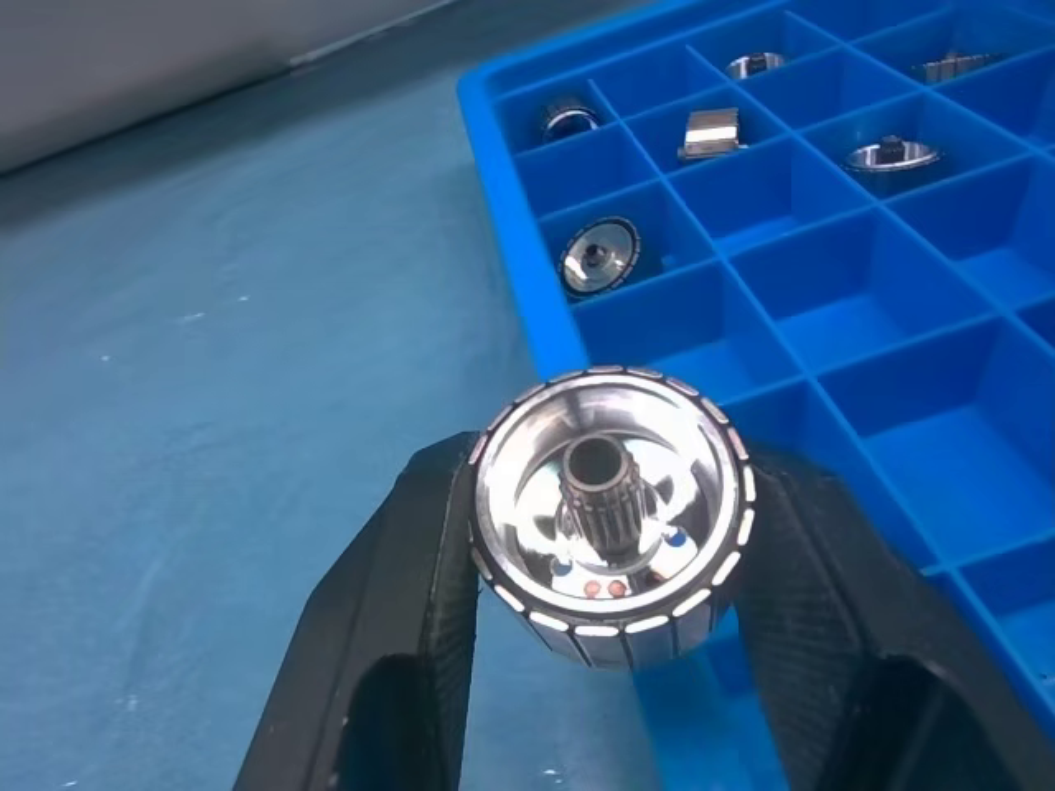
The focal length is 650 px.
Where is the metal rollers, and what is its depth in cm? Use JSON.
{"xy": [610, 511], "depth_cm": 8.1}
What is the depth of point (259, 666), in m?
0.206
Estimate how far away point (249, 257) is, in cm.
39.8
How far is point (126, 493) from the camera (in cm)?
28.2
